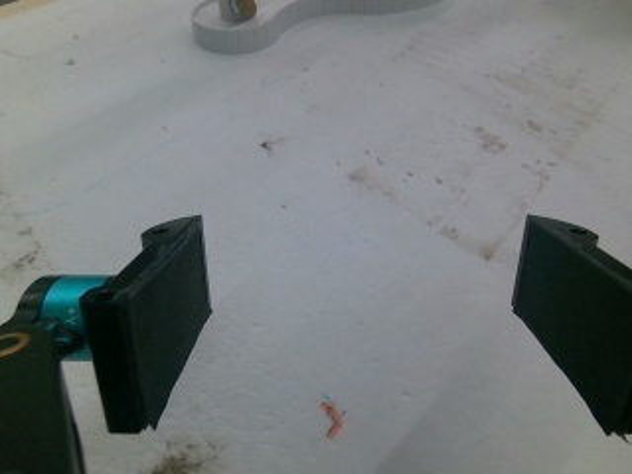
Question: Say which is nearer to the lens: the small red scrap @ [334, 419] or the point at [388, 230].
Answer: The small red scrap @ [334, 419].

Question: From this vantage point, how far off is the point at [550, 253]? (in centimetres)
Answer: 9.3 cm.

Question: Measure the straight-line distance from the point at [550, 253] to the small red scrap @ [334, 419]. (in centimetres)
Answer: 8.4 cm.

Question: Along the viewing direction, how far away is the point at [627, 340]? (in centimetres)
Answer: 7.1 cm.

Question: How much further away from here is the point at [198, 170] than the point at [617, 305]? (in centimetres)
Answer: 13.8 cm.

